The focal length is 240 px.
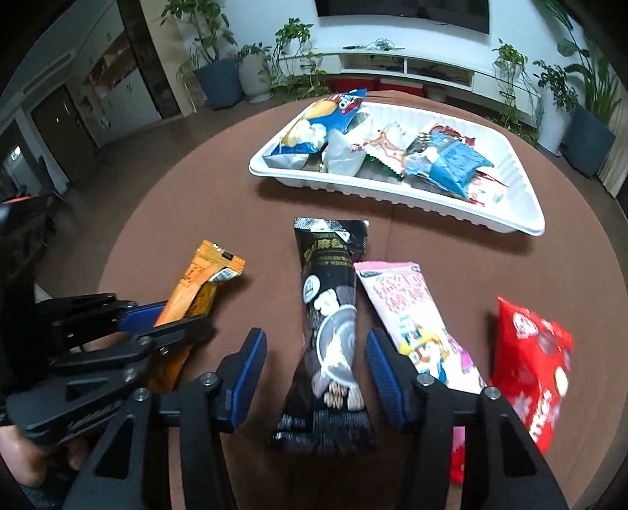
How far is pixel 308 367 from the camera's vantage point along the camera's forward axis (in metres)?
0.113

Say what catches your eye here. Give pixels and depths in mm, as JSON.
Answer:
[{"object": "pink packet", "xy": [416, 314], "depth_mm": 121}, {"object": "white tray", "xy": [506, 223], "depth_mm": 147}, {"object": "black snack packet", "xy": [334, 321], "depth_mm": 120}]

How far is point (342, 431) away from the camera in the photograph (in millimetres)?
94

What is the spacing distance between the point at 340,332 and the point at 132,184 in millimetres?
2291

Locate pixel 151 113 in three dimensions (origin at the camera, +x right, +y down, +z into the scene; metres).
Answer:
(-2.277, -2.208, 2.215)

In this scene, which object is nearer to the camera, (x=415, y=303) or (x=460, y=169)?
(x=415, y=303)

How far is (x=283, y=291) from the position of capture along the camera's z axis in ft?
0.566

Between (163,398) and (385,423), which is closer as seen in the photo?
(163,398)

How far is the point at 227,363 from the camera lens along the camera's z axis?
3.44 inches

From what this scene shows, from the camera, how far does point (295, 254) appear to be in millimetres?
188

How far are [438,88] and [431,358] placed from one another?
2.104 metres

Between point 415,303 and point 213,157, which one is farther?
point 213,157

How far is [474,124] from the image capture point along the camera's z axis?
22.4cm

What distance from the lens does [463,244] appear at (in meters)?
0.170

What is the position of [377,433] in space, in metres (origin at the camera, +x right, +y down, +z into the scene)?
(0.036, 0.093, 0.114)

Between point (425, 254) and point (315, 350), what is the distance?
0.378ft

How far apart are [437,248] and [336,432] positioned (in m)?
0.150

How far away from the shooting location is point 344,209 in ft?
0.675
